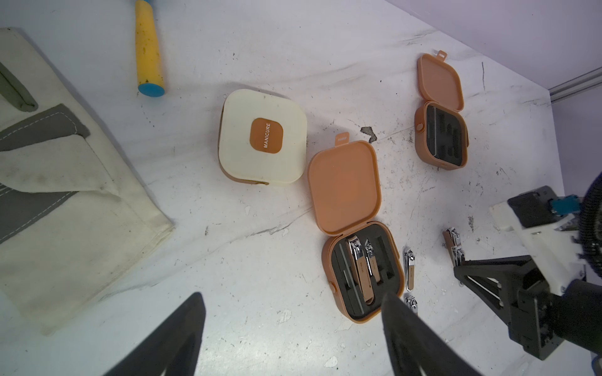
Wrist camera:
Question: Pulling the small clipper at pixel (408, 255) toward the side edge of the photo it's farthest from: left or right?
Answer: left

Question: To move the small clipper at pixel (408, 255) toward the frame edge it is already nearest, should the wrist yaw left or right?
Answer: left

